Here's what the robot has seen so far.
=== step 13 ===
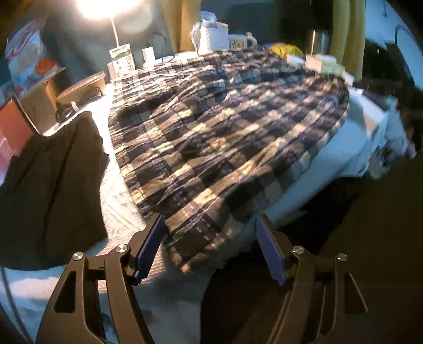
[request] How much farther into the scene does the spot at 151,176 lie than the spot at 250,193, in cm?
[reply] 2.2 cm
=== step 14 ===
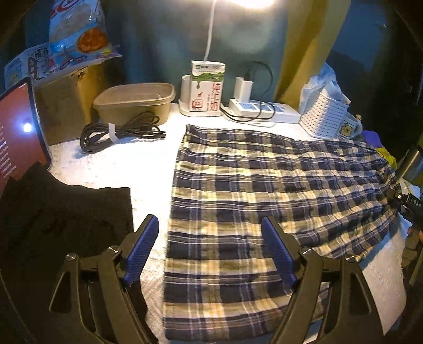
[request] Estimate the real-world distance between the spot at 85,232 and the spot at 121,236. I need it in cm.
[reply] 4.1 cm
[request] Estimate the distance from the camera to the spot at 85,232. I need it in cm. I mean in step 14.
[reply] 11.7 cm
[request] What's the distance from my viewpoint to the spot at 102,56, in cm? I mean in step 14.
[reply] 20.7 cm
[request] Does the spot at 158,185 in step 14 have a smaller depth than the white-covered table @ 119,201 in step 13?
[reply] Nope
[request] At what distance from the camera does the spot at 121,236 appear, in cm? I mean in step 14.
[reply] 13.2 cm
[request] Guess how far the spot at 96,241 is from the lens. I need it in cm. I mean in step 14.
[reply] 11.7 cm
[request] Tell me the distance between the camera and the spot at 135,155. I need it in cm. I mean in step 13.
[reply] 16.3 cm
